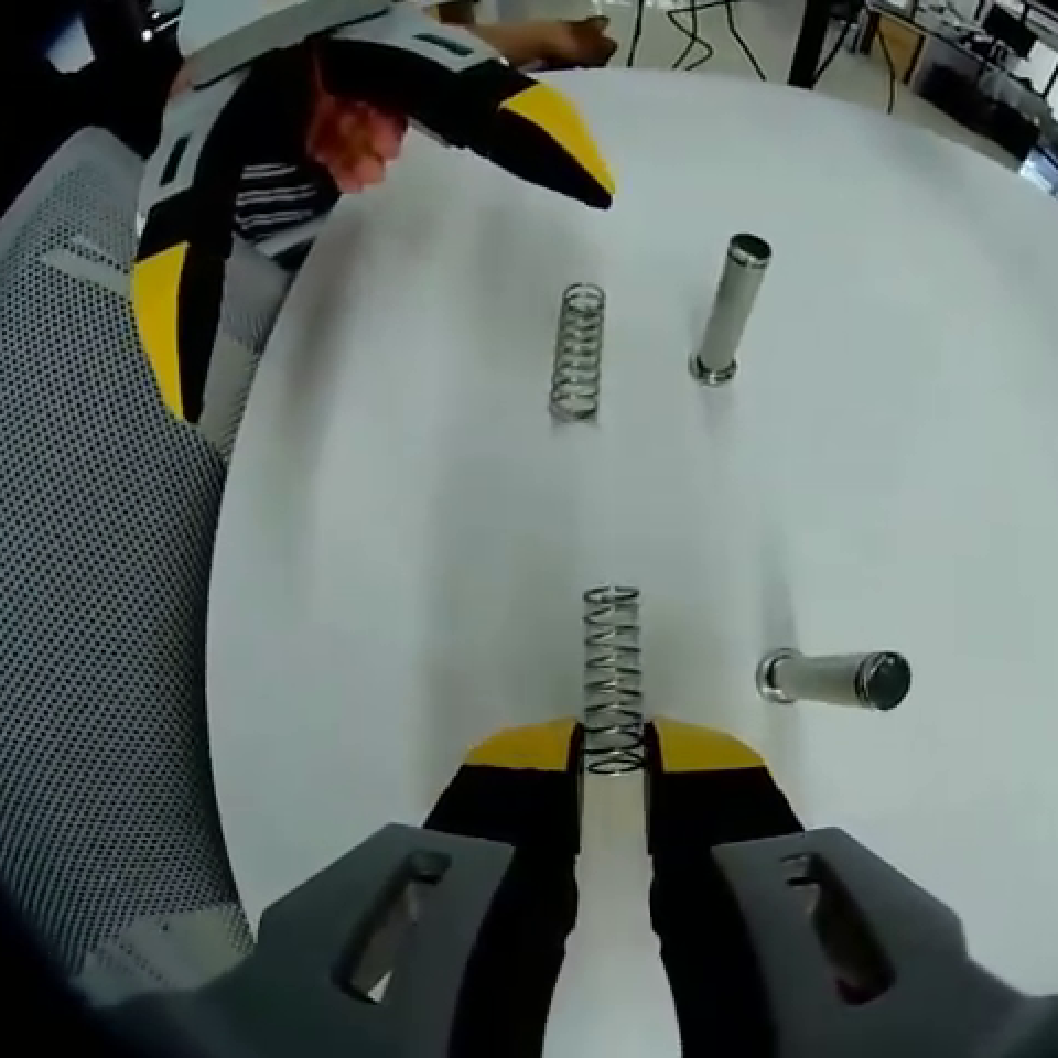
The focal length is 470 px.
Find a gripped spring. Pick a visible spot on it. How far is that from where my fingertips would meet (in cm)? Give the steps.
Where the fingertips would meet: pixel (611, 733), depth ≈ 12.5 cm
Gripped spring: pixel (613, 649), depth ≈ 12.8 cm
Ahead = object depth - fingertip depth = 12.8 - 12.5 = 0.3 cm
Right of the fingertips ≈ 0.1 cm
Down from the fingertips ≈ -2.5 cm
Straight-line distance = √(ahead² + right² + down²) = √(0.3² + 0.1² + (-2.5)²) = 2.5 cm
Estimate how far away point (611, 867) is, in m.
0.11
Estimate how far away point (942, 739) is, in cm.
11.4
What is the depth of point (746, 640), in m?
0.13
